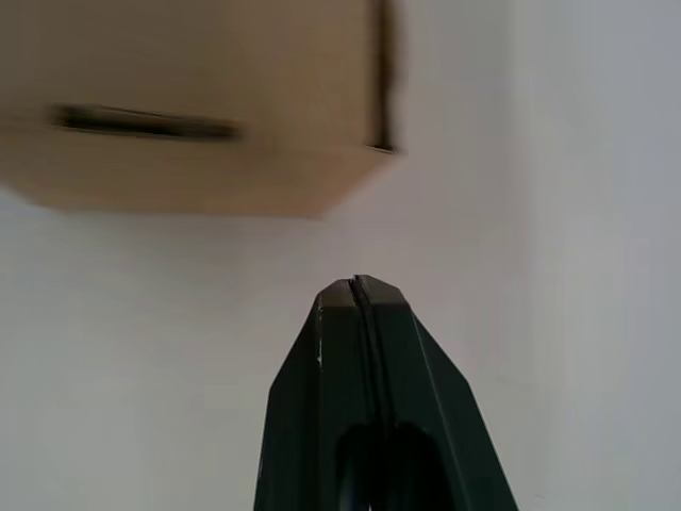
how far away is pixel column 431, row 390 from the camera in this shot 6.1 centimetres
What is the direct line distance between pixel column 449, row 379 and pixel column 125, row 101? 7.8 centimetres
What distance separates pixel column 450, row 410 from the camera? 6.0 centimetres
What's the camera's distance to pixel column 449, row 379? 6.5 centimetres
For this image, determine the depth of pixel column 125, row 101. 8.1 centimetres
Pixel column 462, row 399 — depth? 6.3 centimetres
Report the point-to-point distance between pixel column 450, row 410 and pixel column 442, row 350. 1.2 centimetres
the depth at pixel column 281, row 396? 6.4 centimetres
